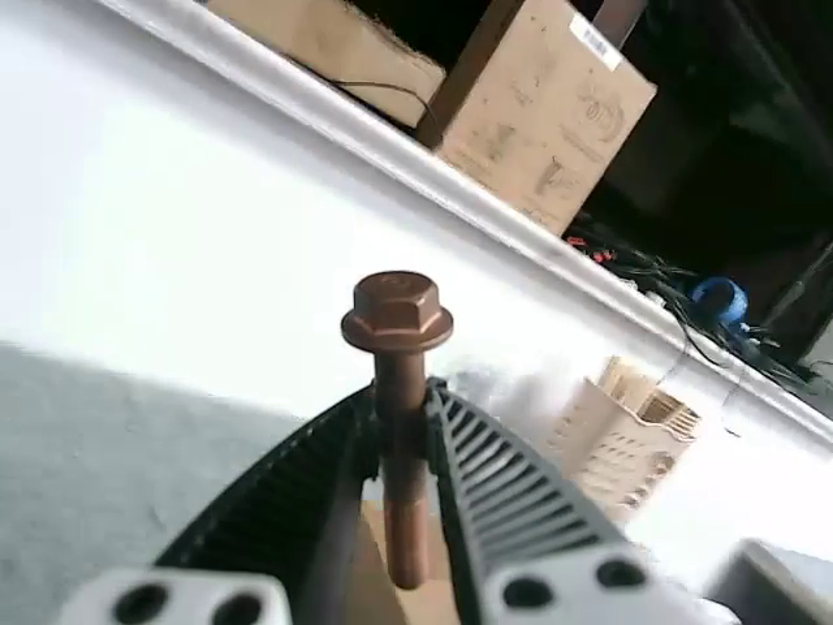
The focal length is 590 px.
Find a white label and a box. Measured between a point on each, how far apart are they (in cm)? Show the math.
White label: at (582, 29), depth ~ 52.1 cm
Box: at (539, 104), depth ~ 53.0 cm
Gap in the image plane ~ 7.2 cm
Depth gap = 53.0 - 52.1 = 0.9 cm
Straight-line distance = sqrt(gap in the image plane**2 + depth gap**2) = sqrt(7.2**2 + 0.9**2) = 7.3 cm
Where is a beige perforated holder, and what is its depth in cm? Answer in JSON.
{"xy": [622, 432], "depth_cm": 56.4}
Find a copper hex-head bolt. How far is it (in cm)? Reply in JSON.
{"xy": [397, 319], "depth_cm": 10.5}
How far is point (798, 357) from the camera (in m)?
1.016
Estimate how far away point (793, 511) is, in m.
1.027
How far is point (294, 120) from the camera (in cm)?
43.0
